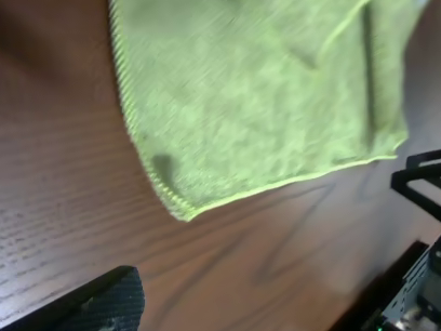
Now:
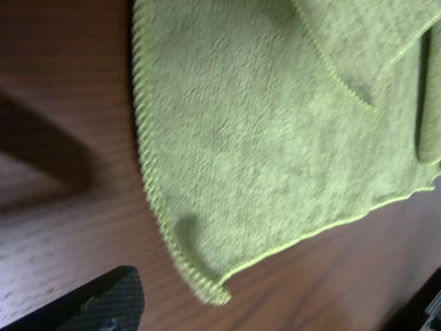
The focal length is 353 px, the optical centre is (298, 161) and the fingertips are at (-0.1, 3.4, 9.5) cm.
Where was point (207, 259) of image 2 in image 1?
[181, 192]
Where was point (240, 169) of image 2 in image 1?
[204, 120]
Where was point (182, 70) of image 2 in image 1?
[151, 36]
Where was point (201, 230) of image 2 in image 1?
[175, 168]
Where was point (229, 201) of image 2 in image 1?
[197, 147]
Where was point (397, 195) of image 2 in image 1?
[357, 159]
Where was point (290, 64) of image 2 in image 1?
[240, 36]
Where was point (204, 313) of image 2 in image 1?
[185, 245]
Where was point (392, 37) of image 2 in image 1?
[330, 14]
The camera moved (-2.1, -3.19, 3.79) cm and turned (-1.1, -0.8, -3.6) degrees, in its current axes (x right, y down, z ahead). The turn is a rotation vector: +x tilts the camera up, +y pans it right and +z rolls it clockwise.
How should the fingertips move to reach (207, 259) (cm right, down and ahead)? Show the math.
Same point in image 1: (181, 192)
Lens distortion: small
Without the rotation = (181, 192) rotated by (1.1, 0.8, 3.6) degrees = (185, 178)
Parallax in y = 178 - 259 = -81 px
Pixels from centre = 178 - 161 = 17 px
Depth = (focal length * move down - pixels from centre * move ahead) / parallax = (353 * (-3.19) - 17 * 3.79) / (-81) = (-1126.07 - 64.43) / (-81) = -1190.5 / (-81) = 14.7 cm
Right of the camera = (x - centre x) * depth / focal length = (207 - 298) * 14.7 / 353 = -3.8 cm
Down from the camera = (y - centre y) * depth / focal length = (259 - 161) * 14.7 / 353 = 4.1 cm
Offset = (right, down, depth) - fingertips = (-3.8, 4.1, 14.7) - (-0.1, 3.4, 9.5) = (-3.7, 0.7, 5.2) cm
Would the fingertips close on that exact spot? no
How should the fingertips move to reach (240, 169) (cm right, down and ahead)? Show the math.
Same point in image 1: (204, 120)
Lens distortion: small
Without the rotation = (204, 120) rotated by (1.1, 0.8, 3.6) degrees = (212, 108)
Parallax in y = 108 - 169 = -61 px
Pixels from centre = 108 - 161 = -53 px
Depth = (focal length * move down - pixels from centre * move ahead) / parallax = (353 * (-3.19) - (-53) * 3.79) / (-61) = (-1126.07 - (-200.87)) / (-61) = -925.2 / (-61) = 15.2 cm
Right of the camera = (x - centre x) * depth / focal length = (240 - 298) * 15.2 / 353 = -2.5 cm
Down from the camera = (y - centre y) * depth / focal length = (169 - 161) * 15.2 / 353 = 0.3 cm
Offset = (right, down, depth) - fingertips = (-2.5, 0.3, 15.2) - (-0.1, 3.4, 9.5) = (-2.4, -3.1, 5.7) cm
Would the fingertips close on that exact spot? no
